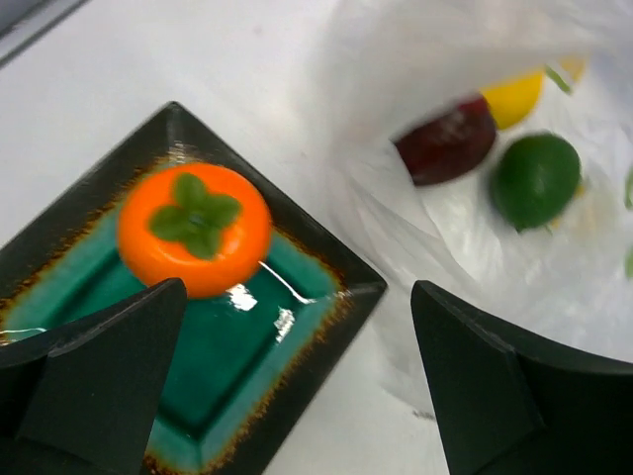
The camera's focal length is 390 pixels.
Query: the orange fruit at 195,242 less than 40mm from the end effector fingertips
Result: No.
Query: What forward advance puts the fingertips level with the green tray at 248,367? I need it in mm. No need to be exact. Number only.
Result: 20
